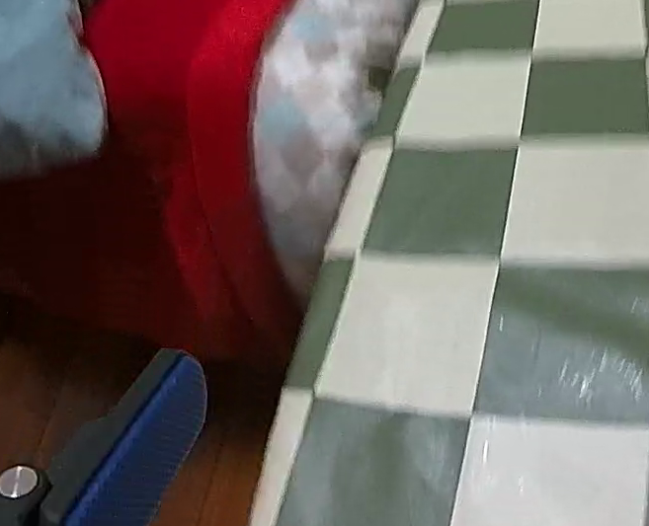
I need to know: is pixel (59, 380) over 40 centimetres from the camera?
yes
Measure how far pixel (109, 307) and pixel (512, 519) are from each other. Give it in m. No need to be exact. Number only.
0.55
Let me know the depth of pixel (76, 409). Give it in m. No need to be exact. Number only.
0.95
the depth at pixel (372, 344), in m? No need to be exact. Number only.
0.29
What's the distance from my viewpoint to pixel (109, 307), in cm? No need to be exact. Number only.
66
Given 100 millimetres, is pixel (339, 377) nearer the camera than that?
no
